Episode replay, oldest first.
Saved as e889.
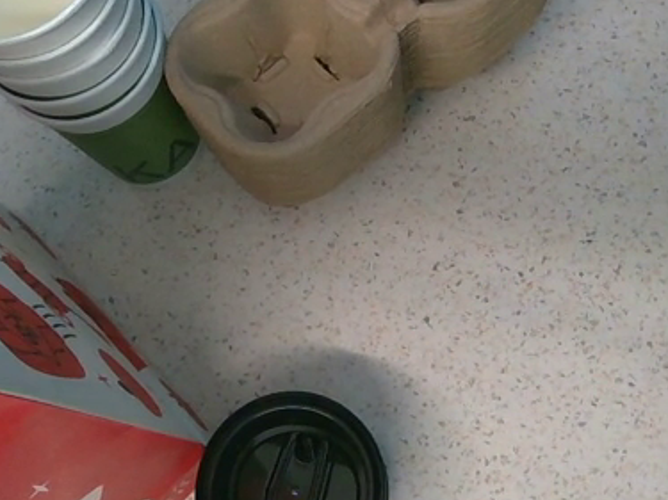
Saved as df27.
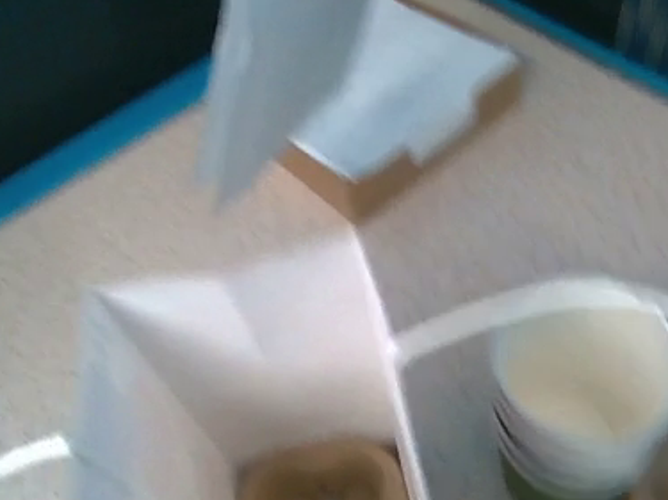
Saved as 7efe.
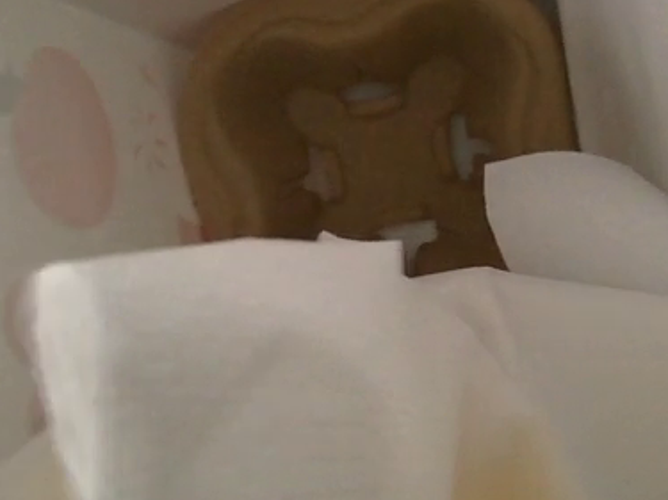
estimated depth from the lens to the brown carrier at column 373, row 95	22.2 centimetres
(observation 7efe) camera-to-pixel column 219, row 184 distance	20.1 centimetres
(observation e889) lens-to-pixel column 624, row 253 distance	38.9 centimetres
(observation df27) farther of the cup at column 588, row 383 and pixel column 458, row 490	Pixel column 458, row 490
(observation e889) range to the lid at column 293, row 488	33.3 centimetres
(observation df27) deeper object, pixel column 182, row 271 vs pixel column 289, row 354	Pixel column 182, row 271
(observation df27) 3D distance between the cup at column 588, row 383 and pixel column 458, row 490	16.5 centimetres
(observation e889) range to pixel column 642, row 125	41.3 centimetres
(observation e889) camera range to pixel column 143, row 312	41.7 centimetres
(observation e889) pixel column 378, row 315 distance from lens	39.7 centimetres
